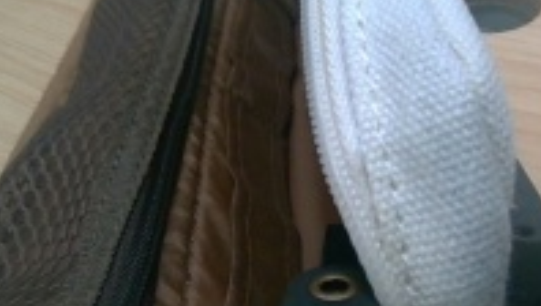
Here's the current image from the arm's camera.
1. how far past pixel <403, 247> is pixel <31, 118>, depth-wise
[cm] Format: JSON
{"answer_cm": 20.2}
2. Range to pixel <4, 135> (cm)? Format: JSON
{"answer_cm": 26.9}
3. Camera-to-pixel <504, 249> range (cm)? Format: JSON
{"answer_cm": 7.4}
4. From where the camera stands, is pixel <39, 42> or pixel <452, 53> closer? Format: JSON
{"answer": "pixel <452, 53>"}
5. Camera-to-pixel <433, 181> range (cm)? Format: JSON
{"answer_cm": 7.2}
